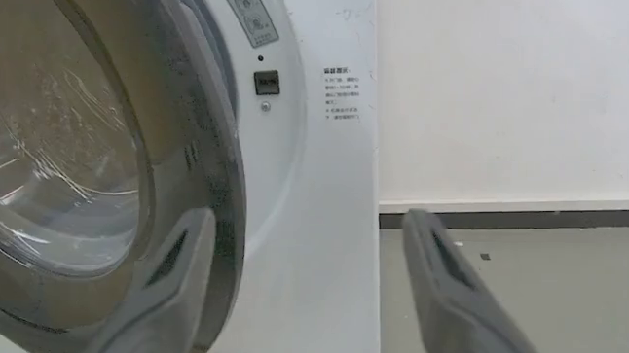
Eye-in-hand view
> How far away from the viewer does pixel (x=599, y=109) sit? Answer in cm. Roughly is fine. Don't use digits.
ninety centimetres
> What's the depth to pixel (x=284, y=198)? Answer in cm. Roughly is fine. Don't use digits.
forty-seven centimetres
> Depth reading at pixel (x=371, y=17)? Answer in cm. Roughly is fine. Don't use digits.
thirty-eight centimetres
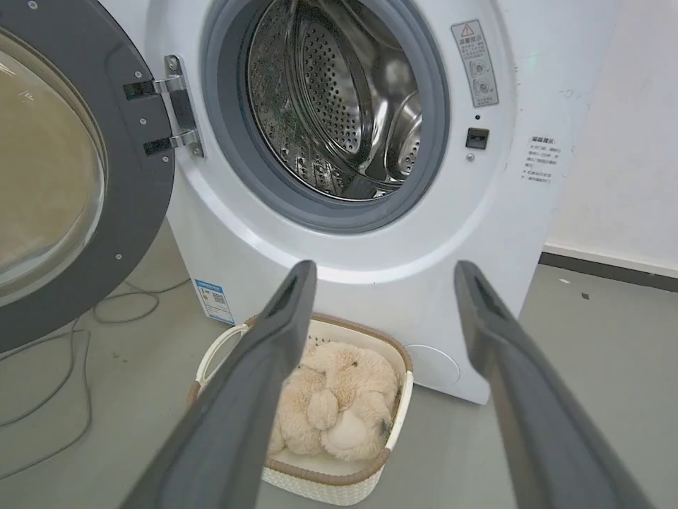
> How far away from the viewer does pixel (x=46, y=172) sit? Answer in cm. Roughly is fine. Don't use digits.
forty centimetres
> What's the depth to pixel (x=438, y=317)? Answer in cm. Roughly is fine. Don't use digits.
fifty-one centimetres
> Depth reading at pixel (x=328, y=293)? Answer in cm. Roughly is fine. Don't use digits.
fifty-eight centimetres
